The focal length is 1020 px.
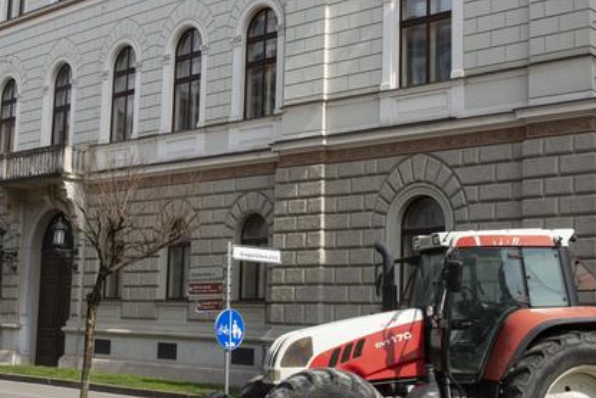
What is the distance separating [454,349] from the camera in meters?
11.1

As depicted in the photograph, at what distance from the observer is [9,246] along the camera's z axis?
117 ft

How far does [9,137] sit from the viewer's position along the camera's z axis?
3726 centimetres

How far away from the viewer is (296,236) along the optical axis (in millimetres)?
25056

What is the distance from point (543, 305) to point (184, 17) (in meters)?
21.2

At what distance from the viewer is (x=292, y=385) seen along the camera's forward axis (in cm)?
1030

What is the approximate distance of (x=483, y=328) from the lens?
11.1m

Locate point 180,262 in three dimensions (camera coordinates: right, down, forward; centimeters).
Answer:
(-342, 182, 2978)

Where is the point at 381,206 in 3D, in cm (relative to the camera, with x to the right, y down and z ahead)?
(191, 16, 2345)

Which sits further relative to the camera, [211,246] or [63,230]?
[63,230]

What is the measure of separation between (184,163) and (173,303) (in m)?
4.05

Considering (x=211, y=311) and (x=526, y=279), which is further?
(x=211, y=311)

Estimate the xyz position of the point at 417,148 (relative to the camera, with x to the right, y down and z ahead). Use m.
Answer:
(2.68, -1.14, 22.95)

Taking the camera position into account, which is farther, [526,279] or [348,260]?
[348,260]

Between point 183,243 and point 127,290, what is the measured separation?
8.59ft

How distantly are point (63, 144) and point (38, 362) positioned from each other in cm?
765

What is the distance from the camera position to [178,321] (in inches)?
1148

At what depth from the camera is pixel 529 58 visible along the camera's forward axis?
2135 cm

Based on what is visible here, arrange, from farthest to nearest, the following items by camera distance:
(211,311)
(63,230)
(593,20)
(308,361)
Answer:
(63,230), (211,311), (593,20), (308,361)

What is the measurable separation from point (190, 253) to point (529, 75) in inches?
472

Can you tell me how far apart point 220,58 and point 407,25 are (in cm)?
713

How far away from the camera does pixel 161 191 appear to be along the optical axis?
97.2 feet

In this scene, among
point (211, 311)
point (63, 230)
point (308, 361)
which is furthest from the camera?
point (63, 230)
